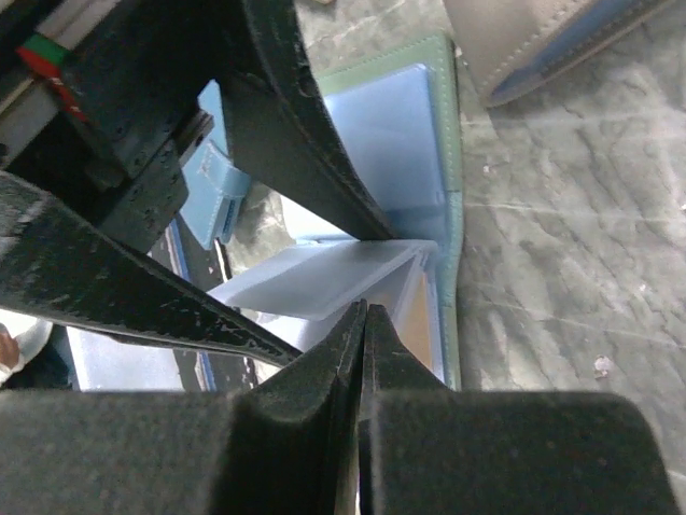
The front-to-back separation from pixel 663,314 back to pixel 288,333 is 4.0 cm.
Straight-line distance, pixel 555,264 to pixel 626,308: 2.5 cm.
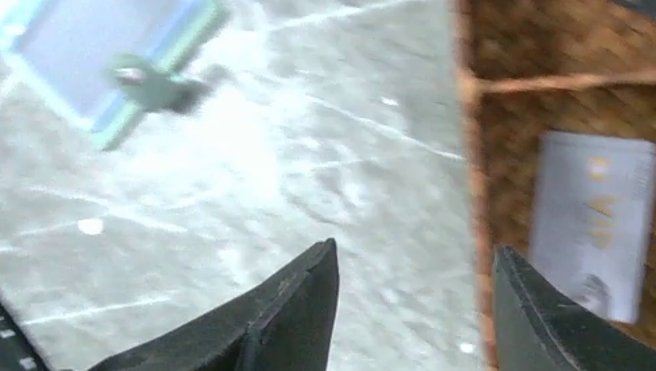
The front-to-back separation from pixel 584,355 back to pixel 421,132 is 22.2 cm.
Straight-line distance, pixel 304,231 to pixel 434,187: 7.4 cm.
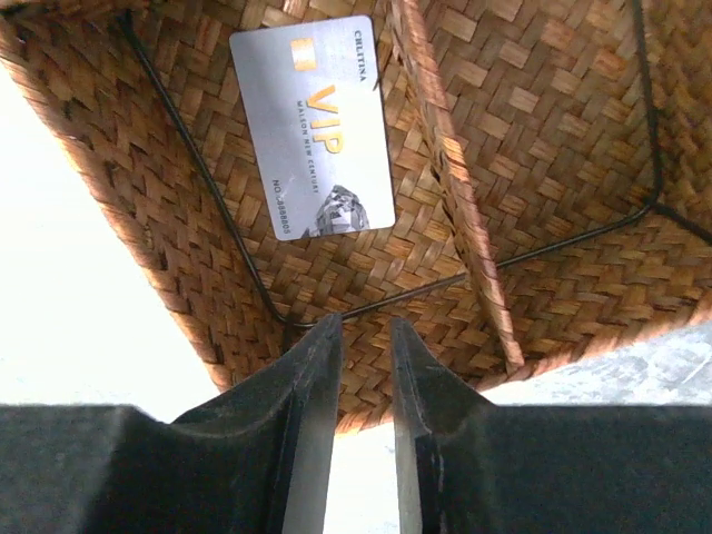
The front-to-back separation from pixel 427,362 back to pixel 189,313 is 5.2 cm.
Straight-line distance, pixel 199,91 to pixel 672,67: 18.3 cm.
